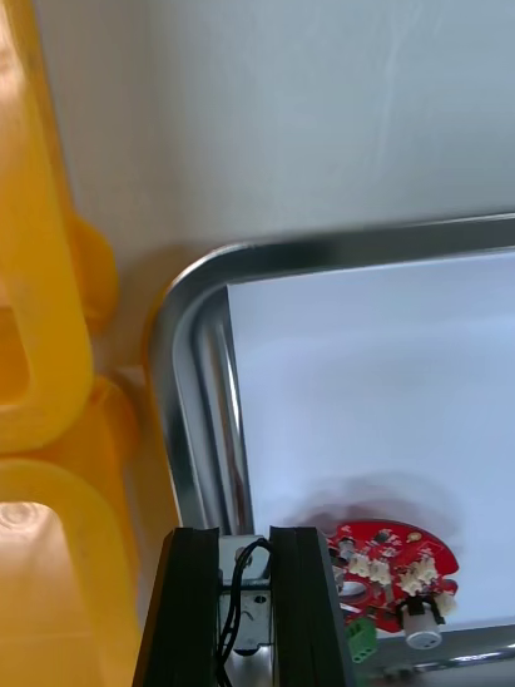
I want to know how far the spot at x=372, y=598 is from the board seen at x=396, y=557. (in inches) Use a full sentence.
The segment joining the spot at x=372, y=598 and the board seen at x=396, y=557 has a length of 1.4 in.
farther from camera: the spot at x=260, y=166 or the spot at x=372, y=598? Use a full sentence.
In this photo, of the spot at x=260, y=166 and the spot at x=372, y=598, the more distant one is the spot at x=372, y=598.
Is the spot at x=172, y=418 nearer the camera than the board seen at x=396, y=557, or is it the reverse? Use a full sentence.
Between the spot at x=172, y=418 and the board seen at x=396, y=557, the one more in the foreground is the spot at x=172, y=418.
I need to know which of the spot at x=437, y=482 and the spot at x=303, y=105 is farther from the camera. Use a full sentence.
Between the spot at x=437, y=482 and the spot at x=303, y=105, the greater distance from the camera belongs to the spot at x=437, y=482.
Could you work out the distance between the spot at x=172, y=418 and the spot at x=232, y=186 in inches? Use a full sentence.
The straight-line distance between the spot at x=172, y=418 and the spot at x=232, y=186 is 3.3 in.
